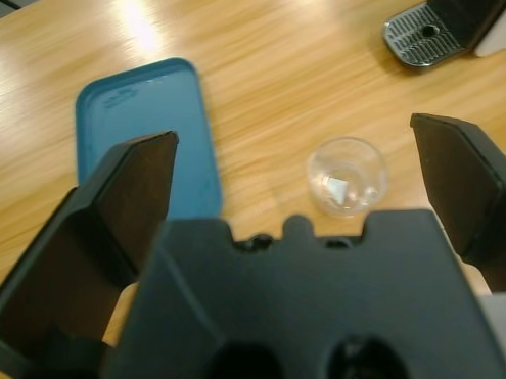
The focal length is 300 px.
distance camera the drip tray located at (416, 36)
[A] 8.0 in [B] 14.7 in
B
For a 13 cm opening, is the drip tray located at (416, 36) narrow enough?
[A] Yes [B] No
A
